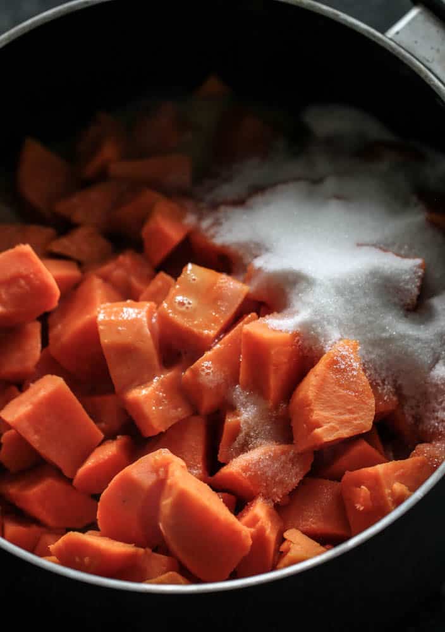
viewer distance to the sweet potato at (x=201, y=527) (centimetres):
44.9
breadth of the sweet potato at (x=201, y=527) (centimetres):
2.7
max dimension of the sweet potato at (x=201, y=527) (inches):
1.8
